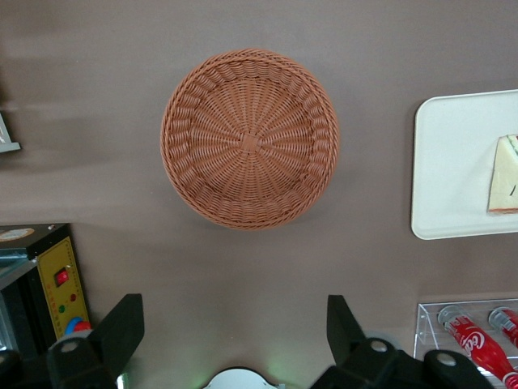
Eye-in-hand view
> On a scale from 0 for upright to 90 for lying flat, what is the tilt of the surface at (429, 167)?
90°
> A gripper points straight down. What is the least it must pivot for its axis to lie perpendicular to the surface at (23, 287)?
31°
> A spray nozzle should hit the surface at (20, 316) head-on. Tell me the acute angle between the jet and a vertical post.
4°
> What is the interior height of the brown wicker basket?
50 millimetres
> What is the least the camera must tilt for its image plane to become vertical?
75°
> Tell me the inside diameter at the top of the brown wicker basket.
277 millimetres
